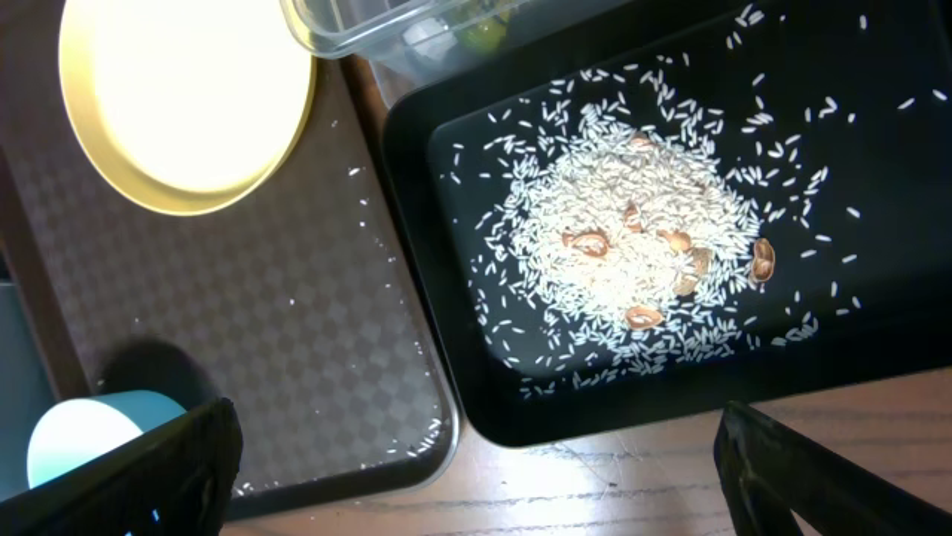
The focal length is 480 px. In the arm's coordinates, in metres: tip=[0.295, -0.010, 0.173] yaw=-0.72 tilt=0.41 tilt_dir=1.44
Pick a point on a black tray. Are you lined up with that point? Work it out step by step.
Black tray: pixel (878, 66)
Going straight down, the gripper lands at: (550, 301)
Offset right in the image ≈ 0.147 m
Offset up in the image ≈ 0.116 m
Image right, in the arm's axes = (cos(yaw), sin(yaw)) = (cos(-0.72), sin(-0.72)) = (0.752, -0.659)
Image up, in the arm's axes = (-sin(yaw), cos(yaw)) = (0.659, 0.752)
Move = offset right × image right + offset up × image up = 0.147 × (0.752, -0.659) + 0.116 × (0.659, 0.752) = (0.187, -0.010) m
New position = tip + move = (0.295, -0.010) + (0.187, -0.010) = (0.482, -0.020) m
Length of the move = √(0.187² + (-0.010)²) = 0.187 m
Lined up (within 0.02 m)? 0.187 ≥ 0.02, so no
